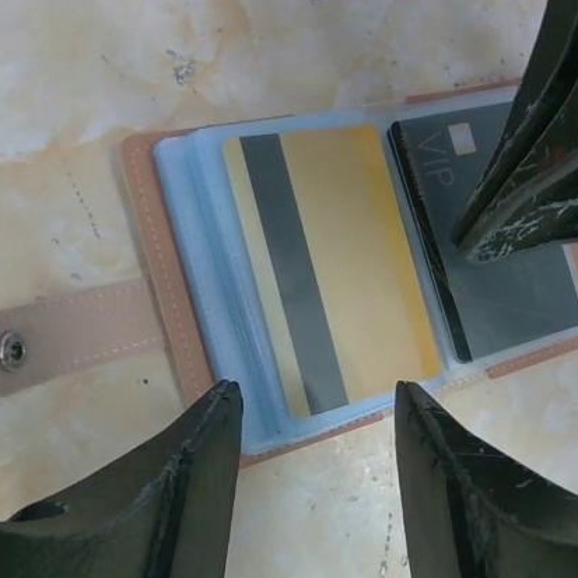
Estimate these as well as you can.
please estimate depth for the yellow credit card
(A) 35.3 centimeters (B) 18.7 centimeters
B
